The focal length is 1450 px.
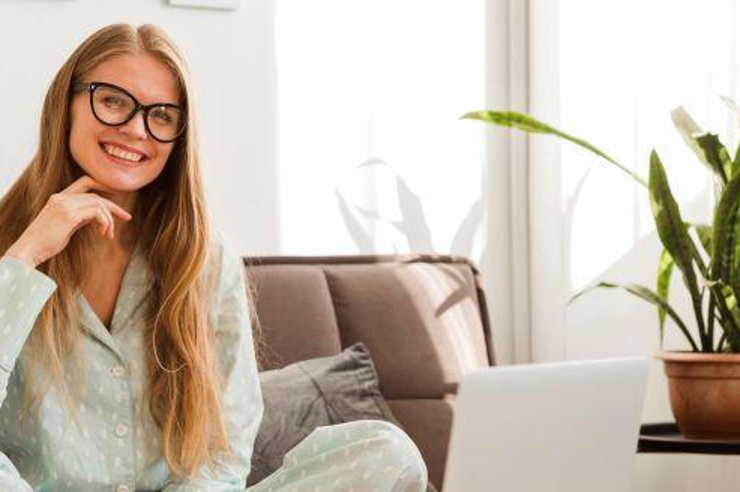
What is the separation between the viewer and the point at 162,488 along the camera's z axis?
2.16 m

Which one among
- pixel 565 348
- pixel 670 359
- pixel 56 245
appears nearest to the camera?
pixel 56 245

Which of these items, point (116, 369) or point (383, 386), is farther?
point (383, 386)

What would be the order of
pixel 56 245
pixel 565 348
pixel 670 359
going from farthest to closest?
pixel 565 348
pixel 670 359
pixel 56 245

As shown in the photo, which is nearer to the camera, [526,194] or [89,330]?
[89,330]

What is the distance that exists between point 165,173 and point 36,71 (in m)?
0.77

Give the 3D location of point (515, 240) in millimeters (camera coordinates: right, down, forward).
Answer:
(346, -12, 3477)

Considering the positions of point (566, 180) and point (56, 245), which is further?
point (566, 180)

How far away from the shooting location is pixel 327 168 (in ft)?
10.6

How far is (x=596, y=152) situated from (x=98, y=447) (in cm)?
114

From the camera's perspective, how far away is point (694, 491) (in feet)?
10.1

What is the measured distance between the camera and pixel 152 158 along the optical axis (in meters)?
2.19

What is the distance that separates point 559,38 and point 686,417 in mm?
1105

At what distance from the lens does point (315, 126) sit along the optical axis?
3240mm

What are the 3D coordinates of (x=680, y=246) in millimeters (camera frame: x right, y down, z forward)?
(567, 2, 2687)

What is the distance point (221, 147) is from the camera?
3125 millimetres

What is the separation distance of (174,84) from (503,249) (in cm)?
142

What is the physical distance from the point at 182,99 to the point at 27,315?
0.44m

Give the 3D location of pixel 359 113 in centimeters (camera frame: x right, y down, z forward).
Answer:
(-2, -30, 330)

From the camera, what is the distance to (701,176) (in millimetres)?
3061

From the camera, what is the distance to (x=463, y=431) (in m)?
1.15

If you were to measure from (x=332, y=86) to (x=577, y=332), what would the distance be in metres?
0.79

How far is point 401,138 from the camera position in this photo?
3335mm
